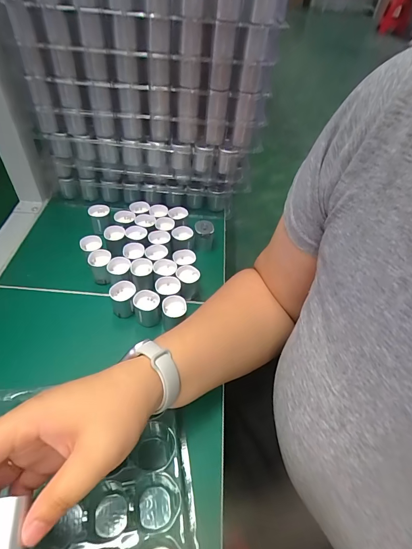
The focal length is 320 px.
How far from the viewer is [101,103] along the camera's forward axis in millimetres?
451

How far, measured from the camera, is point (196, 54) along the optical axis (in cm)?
40.0

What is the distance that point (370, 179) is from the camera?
0.20m

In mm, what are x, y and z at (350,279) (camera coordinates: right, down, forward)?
(95, 3, 211)

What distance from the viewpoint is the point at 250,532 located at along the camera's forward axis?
1.324 feet

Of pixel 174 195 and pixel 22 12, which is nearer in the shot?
pixel 22 12

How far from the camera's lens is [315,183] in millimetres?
239

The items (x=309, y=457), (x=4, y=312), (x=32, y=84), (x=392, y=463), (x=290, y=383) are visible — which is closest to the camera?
(x=392, y=463)

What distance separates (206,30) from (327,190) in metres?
0.28

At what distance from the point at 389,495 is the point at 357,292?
11.7cm

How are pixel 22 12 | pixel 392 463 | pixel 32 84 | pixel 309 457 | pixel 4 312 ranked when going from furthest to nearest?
pixel 4 312
pixel 32 84
pixel 22 12
pixel 309 457
pixel 392 463

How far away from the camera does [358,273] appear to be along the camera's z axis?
0.21 metres

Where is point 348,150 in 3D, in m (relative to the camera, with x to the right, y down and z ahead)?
(0.094, -0.081, 0.212)

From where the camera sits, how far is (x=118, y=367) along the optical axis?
0.821 ft

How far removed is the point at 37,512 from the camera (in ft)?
0.62

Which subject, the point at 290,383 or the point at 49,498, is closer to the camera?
the point at 49,498

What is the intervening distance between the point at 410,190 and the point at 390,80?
0.07m

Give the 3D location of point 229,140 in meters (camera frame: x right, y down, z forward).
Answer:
(0.035, -0.196, 0.473)

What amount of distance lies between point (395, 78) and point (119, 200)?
44.7 cm

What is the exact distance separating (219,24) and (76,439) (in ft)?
1.42

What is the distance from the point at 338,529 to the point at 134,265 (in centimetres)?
33.0

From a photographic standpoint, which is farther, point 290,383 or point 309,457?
point 290,383

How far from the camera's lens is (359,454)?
19.8cm
